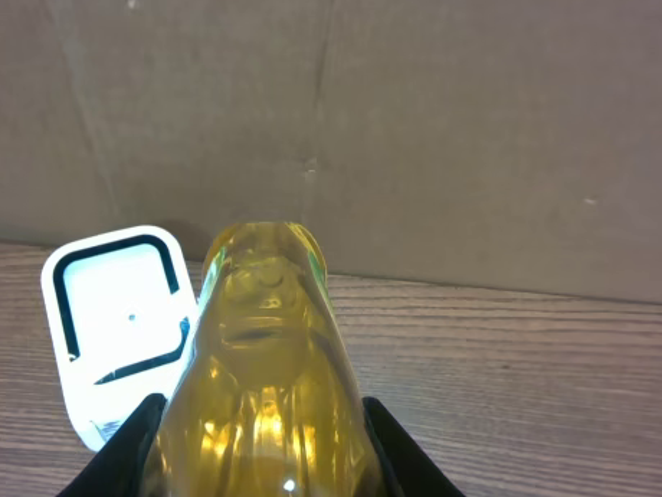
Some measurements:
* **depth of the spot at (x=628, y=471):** 340 mm.
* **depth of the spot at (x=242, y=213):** 351 mm.
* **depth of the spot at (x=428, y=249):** 382 mm.
